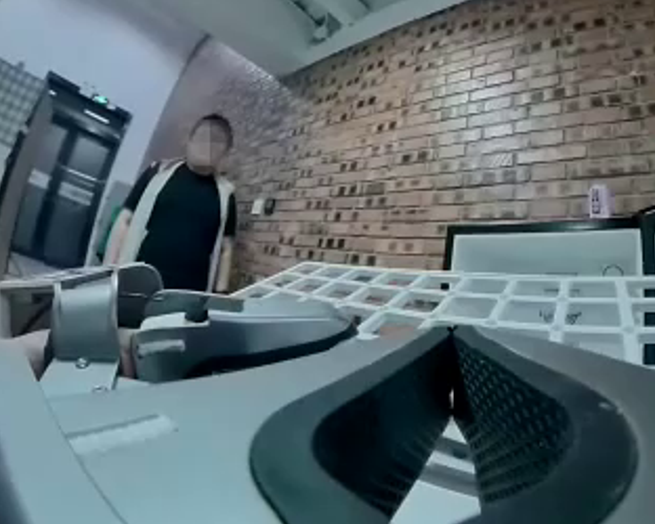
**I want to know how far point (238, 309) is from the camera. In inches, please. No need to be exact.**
7in

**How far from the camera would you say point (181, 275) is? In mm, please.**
1516mm

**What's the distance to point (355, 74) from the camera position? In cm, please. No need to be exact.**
160cm

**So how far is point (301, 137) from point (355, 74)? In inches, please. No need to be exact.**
20in

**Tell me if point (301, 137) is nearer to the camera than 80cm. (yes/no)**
no

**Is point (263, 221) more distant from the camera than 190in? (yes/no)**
no

